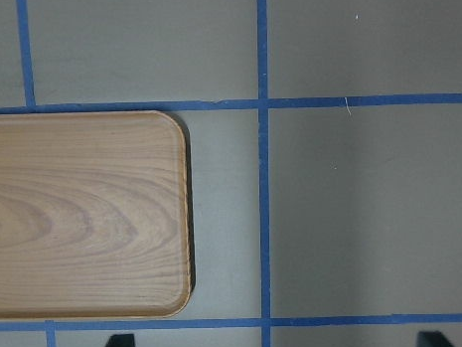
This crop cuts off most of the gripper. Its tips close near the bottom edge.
Distance the end effector must still advance to draw even with the tray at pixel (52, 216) in mm? Answer in a sentence.
Answer: Projected onto the approach axis, the distance from the fingertips to the tray comes to 338 mm.
Side of the tray with respect to the end effector: left or right? Answer in a sentence.
Answer: The side of the gripper that the tray is on is the left.
